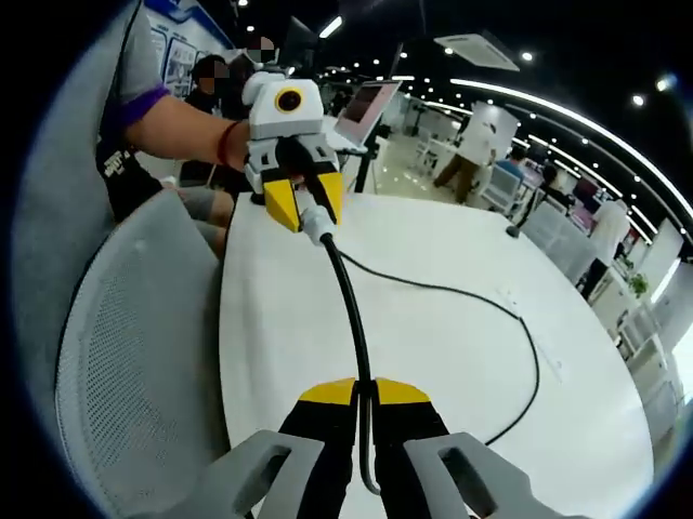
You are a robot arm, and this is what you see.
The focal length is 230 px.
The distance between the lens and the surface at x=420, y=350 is 32 centimetres.
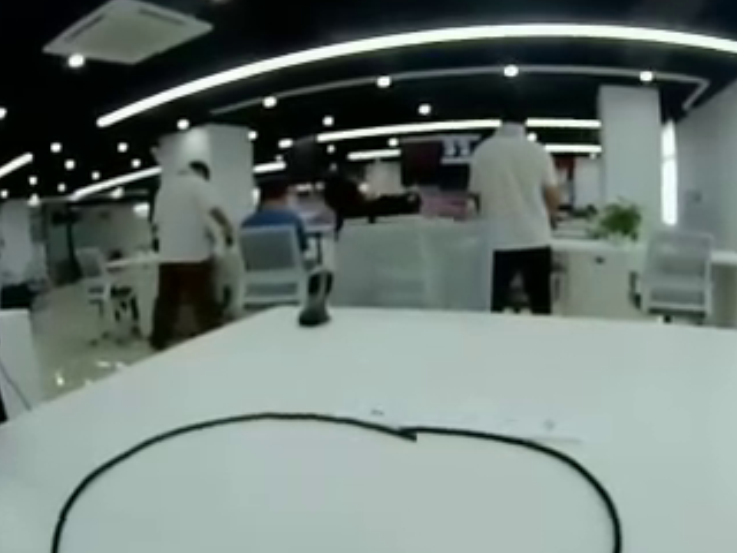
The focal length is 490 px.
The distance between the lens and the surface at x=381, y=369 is 74 centimetres.
